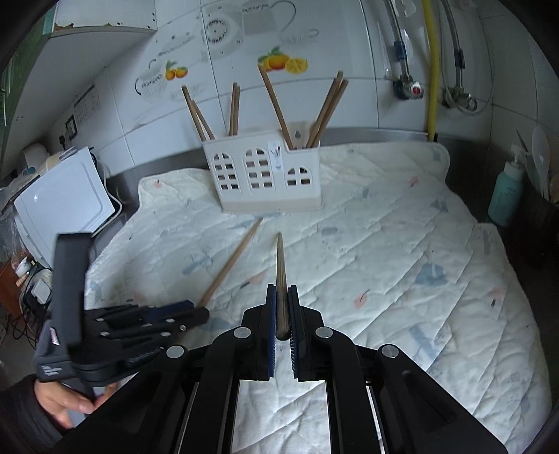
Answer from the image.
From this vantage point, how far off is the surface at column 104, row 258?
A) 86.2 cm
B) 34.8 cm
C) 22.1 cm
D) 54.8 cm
B
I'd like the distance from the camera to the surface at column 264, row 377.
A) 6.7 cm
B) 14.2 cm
A
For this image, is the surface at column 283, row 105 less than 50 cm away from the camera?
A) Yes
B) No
A
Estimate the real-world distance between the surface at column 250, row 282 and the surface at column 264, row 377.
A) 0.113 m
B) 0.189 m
B
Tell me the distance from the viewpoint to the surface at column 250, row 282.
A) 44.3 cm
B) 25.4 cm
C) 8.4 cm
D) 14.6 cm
B
